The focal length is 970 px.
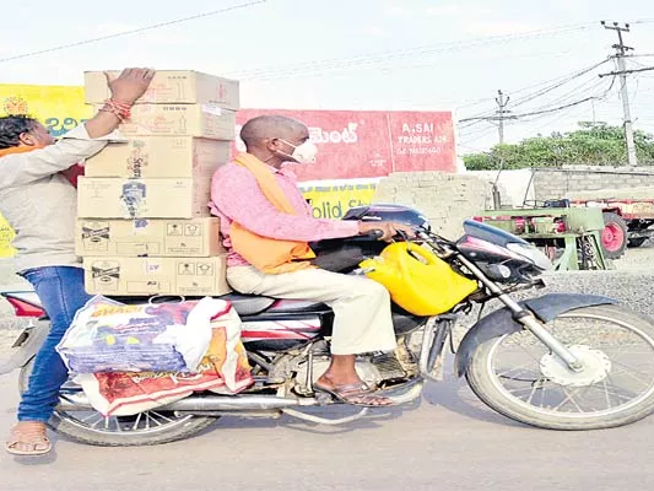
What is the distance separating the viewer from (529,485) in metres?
3.92

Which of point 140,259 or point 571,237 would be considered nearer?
point 140,259

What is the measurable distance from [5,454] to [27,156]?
144 cm

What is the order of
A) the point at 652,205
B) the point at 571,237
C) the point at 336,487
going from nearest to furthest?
the point at 336,487 < the point at 571,237 < the point at 652,205

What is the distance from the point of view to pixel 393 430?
479 centimetres

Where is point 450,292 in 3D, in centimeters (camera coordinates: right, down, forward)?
(57, 22, 443)

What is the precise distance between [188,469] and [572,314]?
191cm

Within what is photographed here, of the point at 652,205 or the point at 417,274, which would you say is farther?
the point at 652,205

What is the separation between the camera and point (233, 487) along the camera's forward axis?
13.4 feet

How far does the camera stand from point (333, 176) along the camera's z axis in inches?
792

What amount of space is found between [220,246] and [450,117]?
17497 millimetres

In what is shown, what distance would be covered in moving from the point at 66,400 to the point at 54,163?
118cm

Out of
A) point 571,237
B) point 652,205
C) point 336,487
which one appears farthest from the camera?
point 652,205

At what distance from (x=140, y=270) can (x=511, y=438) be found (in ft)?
6.26

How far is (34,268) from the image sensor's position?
14.9ft

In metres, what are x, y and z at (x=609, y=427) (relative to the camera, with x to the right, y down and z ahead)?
(1.34, 0.87, 4.60)

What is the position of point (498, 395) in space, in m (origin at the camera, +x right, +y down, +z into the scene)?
(0.82, 0.72, 4.64)

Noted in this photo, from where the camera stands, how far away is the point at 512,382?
16.2ft

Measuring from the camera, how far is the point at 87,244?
4.54 m

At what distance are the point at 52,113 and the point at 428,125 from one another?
27.8ft

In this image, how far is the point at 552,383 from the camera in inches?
185

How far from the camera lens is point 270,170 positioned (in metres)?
4.50
